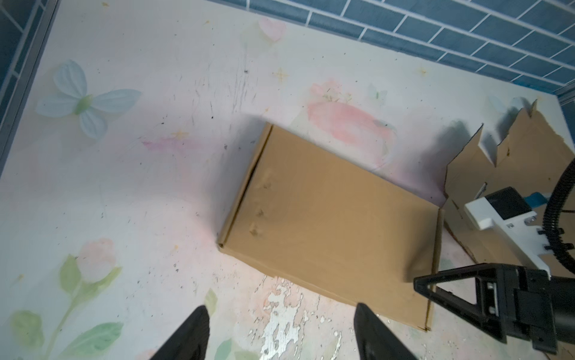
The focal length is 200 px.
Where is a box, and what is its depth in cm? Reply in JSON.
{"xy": [336, 217], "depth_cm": 27.1}
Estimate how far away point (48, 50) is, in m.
0.28
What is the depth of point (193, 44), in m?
0.33
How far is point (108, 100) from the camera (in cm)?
28.3
